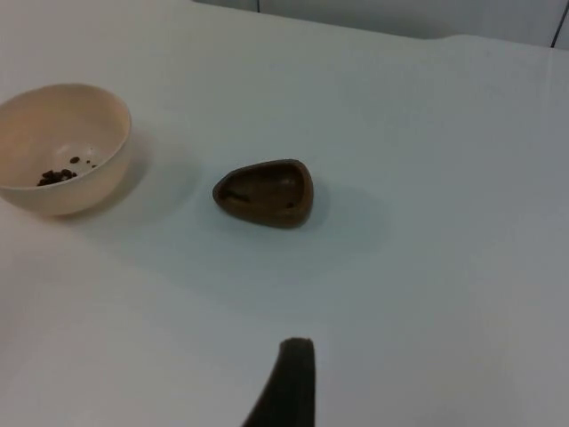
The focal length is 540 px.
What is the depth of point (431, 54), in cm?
68.0
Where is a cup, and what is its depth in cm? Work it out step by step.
Pixel: (265, 193)
Endpoints: (212, 193), (313, 193)
Apparent span = 313 - 212 = 101 px
True span ≈ 9.4 cm
Distance from the camera = focal length × true span / apparent span = 540 × 9.4 / 101 = 50.3 cm
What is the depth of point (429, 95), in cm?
62.6
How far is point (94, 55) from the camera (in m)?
0.70
